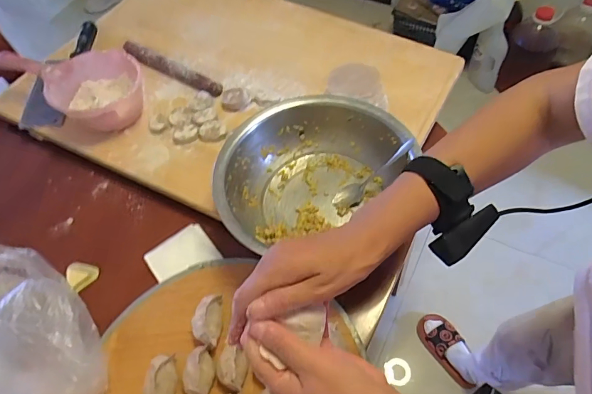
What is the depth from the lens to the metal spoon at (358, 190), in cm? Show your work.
Edge pixels: (335, 208), (414, 139)
Actual size across the line of sight ≈ 16.8 cm
Size in the image = √((414 - 335)² + (208 - 139)²) = 105 px
Focal length ≈ 420 px
Depth = focal length × actual size / size in the image = 420 × 16.8 / 105 = 67.2 cm
